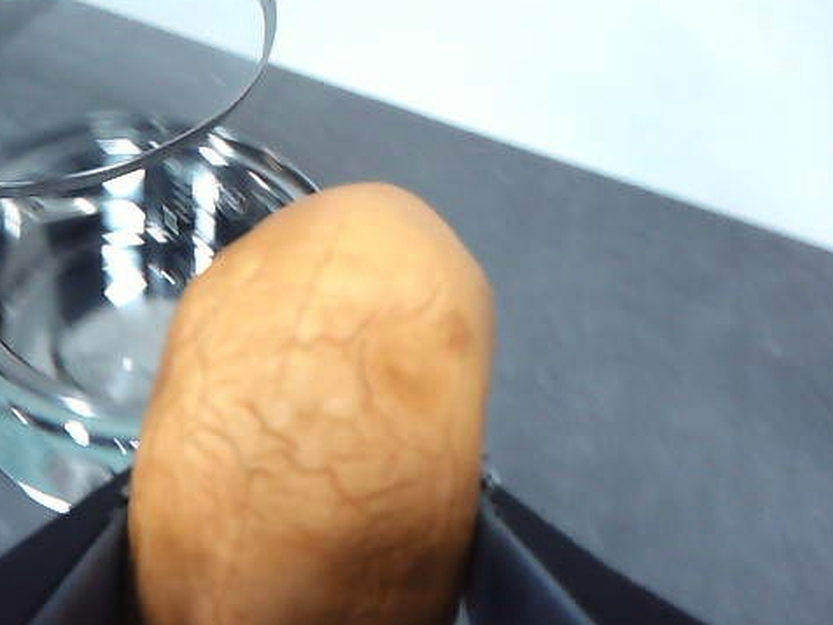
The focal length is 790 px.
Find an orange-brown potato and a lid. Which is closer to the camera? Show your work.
Orange-brown potato: at (301, 512), depth ≈ 9.2 cm
Lid: at (146, 18), depth ≈ 85.1 cm
Depths: 9.2 < 85.1
Closer to the camera: orange-brown potato
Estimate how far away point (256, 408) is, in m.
0.095
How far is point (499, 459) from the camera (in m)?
0.570
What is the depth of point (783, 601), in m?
0.533
